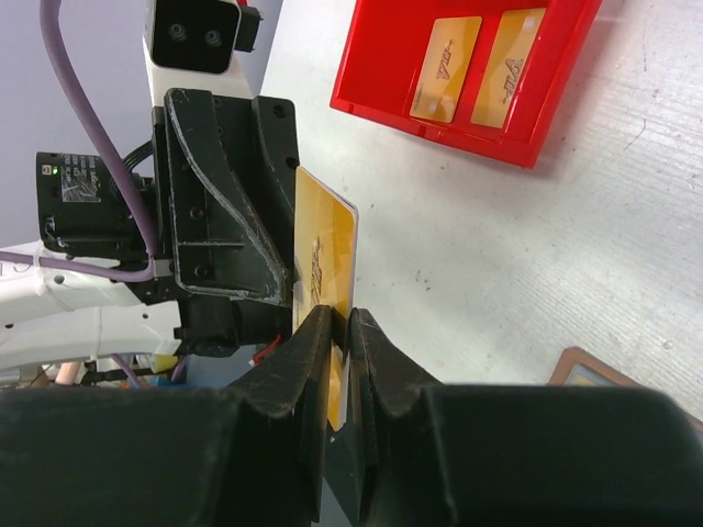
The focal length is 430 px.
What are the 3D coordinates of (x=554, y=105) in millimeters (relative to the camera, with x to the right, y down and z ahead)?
(131, -100, 274)

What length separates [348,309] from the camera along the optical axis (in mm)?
129

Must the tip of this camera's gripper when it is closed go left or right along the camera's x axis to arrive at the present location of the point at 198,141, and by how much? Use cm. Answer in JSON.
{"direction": "left", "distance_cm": 6.7}

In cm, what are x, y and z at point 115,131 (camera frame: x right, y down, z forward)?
(-35.4, -19.9, 65.1)

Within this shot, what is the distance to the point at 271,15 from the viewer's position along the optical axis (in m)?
0.65

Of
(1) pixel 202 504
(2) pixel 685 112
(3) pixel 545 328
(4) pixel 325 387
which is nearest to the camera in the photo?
(1) pixel 202 504

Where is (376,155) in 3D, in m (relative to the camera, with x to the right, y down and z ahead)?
(0.028, -0.111, 0.449)

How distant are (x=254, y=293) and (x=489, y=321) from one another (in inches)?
8.58

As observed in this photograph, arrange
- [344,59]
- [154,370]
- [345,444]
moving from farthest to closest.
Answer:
[154,370] > [345,444] > [344,59]

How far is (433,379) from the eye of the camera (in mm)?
86

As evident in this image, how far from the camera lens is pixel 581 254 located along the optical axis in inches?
11.17

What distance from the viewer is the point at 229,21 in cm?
21.6

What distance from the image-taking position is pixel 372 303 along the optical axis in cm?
45.1

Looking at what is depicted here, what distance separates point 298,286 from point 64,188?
0.590 feet

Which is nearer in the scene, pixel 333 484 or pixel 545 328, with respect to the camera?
pixel 545 328

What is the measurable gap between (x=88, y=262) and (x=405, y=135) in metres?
0.30

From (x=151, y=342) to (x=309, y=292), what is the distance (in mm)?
380

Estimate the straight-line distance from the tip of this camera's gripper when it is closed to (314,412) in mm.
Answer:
70

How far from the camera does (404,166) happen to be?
0.42 meters

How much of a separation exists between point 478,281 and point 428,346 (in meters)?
0.08

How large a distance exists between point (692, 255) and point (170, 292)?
362 millimetres

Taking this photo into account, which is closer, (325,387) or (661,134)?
(325,387)

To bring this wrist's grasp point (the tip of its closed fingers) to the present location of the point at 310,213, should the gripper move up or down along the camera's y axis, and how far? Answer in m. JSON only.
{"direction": "up", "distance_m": 0.036}

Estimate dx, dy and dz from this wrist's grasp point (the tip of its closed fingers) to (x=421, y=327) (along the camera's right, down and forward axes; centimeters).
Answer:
(6.9, 4.1, 24.7)

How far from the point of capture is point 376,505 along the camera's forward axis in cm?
7.0

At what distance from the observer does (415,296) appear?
0.40m
